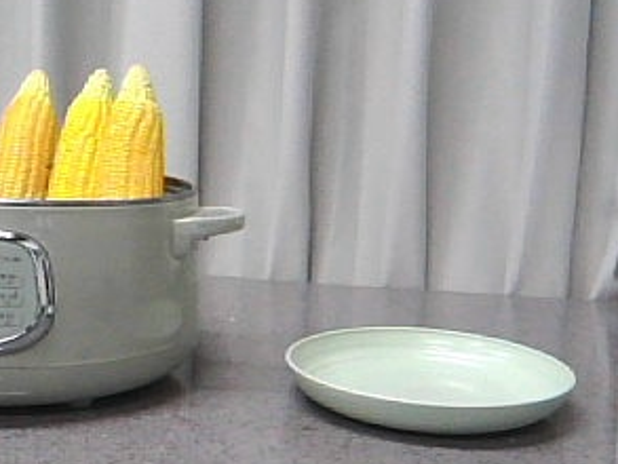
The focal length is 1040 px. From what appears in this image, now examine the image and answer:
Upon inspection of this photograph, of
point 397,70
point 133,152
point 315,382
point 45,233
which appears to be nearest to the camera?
point 45,233

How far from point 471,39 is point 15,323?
0.65 meters

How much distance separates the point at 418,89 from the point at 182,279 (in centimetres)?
48.0

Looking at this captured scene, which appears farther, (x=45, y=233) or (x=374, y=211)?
(x=374, y=211)

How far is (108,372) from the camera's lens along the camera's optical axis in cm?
64.0

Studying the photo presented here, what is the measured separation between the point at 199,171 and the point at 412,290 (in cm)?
26.3

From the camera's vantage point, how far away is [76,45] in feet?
3.67

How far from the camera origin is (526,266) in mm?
1125

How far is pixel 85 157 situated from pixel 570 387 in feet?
1.25

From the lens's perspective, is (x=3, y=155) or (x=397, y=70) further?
(x=397, y=70)

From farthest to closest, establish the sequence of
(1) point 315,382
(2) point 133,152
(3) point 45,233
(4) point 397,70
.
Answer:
(4) point 397,70, (2) point 133,152, (1) point 315,382, (3) point 45,233

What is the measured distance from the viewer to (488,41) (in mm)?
1097

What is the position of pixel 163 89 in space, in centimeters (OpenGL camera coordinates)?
(-15.2, 14.8, -110.7)

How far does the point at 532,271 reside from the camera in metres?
1.12

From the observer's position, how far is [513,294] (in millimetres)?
1126

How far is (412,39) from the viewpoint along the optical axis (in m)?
1.08

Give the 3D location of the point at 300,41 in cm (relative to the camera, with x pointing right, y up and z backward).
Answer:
(-0.8, 19.5, -108.7)

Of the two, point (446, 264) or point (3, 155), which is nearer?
point (3, 155)

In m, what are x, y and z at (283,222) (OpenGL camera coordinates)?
(-0.027, 0.010, -1.123)

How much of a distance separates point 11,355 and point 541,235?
2.184 feet

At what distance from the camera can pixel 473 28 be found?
1.09 m

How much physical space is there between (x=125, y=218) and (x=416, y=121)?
1.710 feet

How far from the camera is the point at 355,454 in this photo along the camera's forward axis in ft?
1.99
